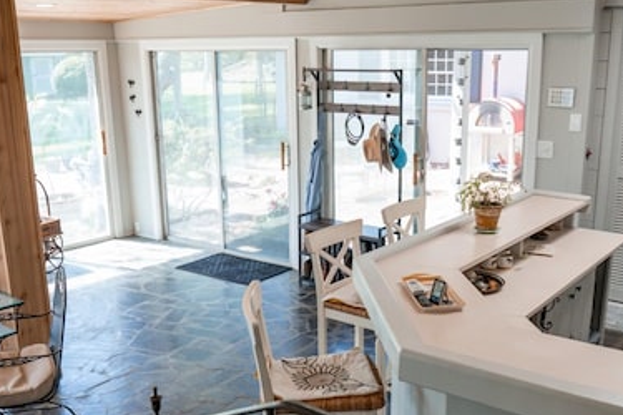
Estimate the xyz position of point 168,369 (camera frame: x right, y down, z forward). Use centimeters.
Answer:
(-97, 111, 483)

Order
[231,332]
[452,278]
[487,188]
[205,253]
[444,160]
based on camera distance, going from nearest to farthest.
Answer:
[452,278] → [487,188] → [231,332] → [444,160] → [205,253]

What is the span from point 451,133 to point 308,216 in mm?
1559

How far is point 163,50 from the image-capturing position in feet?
25.6

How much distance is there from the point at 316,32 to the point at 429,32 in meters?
1.21

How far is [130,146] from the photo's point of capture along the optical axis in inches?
334

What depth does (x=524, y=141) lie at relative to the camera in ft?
17.9

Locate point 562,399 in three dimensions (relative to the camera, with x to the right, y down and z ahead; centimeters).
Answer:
(67, 51, 183)

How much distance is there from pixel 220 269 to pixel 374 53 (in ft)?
8.60

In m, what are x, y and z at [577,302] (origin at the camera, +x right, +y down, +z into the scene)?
(1.65, 0.59, 4.30)

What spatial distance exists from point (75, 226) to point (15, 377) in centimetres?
462

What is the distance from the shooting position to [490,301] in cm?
291

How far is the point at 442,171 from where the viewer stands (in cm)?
660

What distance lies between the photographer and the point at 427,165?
6306mm

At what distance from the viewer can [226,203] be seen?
7.78 meters

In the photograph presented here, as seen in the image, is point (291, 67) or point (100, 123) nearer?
point (291, 67)

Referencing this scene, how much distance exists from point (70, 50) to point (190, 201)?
206cm

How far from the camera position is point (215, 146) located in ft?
25.3

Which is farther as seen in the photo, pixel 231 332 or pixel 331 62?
pixel 331 62

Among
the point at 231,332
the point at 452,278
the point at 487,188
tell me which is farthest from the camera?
the point at 231,332

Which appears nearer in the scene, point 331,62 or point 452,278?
point 452,278

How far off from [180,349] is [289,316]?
39.4 inches

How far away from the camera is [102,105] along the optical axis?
8.26 m
